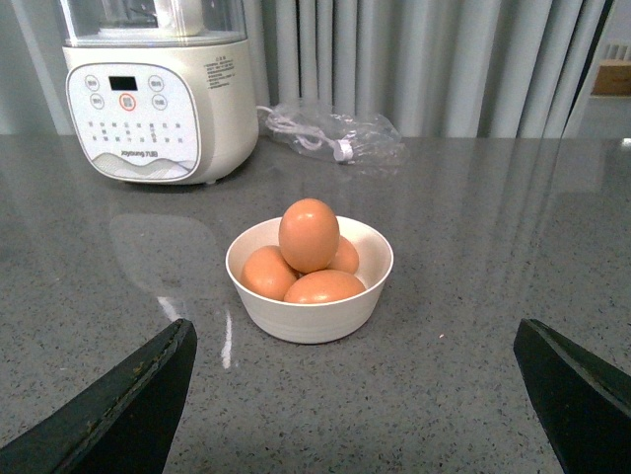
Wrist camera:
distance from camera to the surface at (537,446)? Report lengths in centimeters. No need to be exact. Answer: about 20 centimeters
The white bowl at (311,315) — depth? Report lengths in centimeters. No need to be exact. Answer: about 24 centimeters
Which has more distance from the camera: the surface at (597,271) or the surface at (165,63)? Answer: the surface at (165,63)
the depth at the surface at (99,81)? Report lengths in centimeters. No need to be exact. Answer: about 41 centimeters
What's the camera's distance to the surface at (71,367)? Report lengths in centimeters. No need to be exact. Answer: about 25 centimeters
